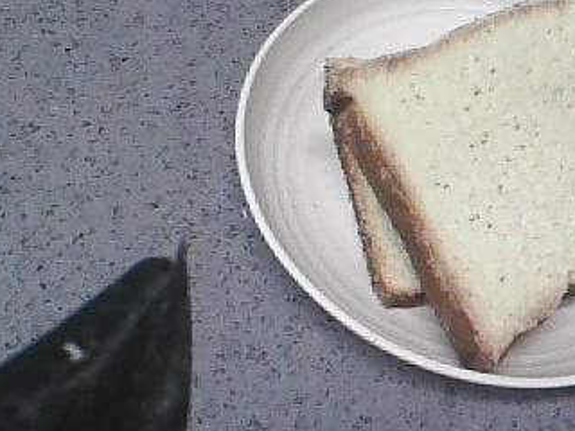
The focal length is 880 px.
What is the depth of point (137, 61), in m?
0.368
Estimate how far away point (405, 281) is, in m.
0.305
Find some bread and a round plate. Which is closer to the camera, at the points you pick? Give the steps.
Bread: pixel (541, 144), depth ~ 32.2 cm
Round plate: pixel (385, 9), depth ~ 39.2 cm
Comparison: 32.2 < 39.2
Closer: bread
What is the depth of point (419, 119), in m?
0.315
